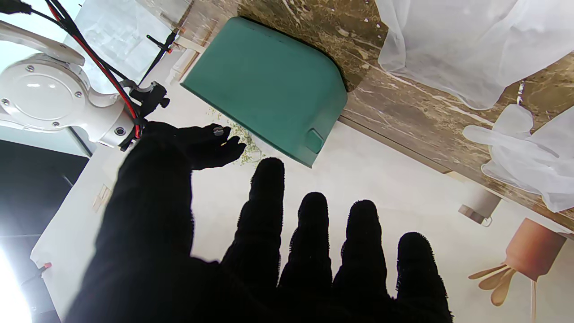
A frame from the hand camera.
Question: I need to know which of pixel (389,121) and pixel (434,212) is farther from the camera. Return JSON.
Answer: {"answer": "pixel (434,212)"}

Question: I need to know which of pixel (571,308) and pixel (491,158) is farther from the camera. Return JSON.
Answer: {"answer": "pixel (571,308)"}

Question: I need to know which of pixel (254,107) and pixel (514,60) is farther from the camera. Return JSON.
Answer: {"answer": "pixel (254,107)"}

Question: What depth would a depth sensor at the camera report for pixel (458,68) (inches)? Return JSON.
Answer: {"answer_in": 8.3}

